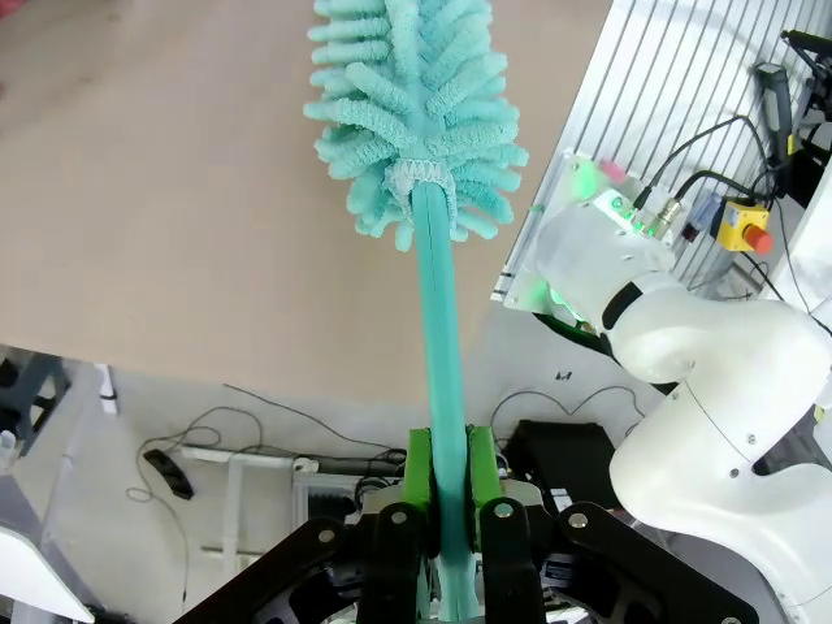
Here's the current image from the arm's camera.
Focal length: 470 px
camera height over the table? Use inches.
15.7
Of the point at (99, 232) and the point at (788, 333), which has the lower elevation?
point at (99, 232)
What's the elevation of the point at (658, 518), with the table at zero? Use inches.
10.3
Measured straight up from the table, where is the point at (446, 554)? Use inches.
13.6
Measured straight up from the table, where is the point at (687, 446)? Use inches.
9.2
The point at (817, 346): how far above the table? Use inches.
9.4
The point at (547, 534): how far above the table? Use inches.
14.0
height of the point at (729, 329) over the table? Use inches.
6.9
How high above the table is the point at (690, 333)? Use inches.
5.6
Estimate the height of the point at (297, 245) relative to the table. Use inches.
0.0
